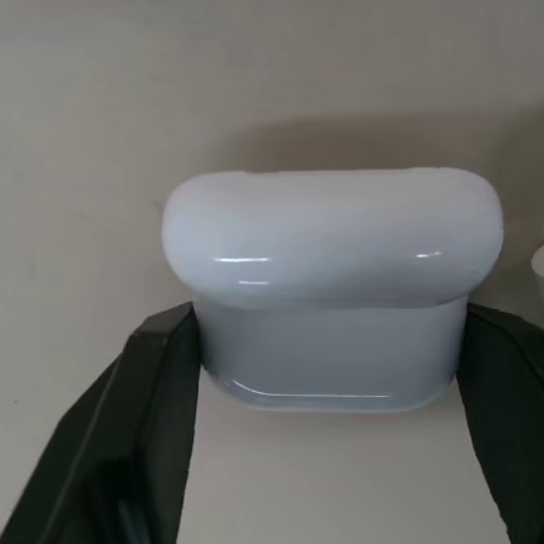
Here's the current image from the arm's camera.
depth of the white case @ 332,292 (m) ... 0.073
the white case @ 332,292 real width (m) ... 0.043
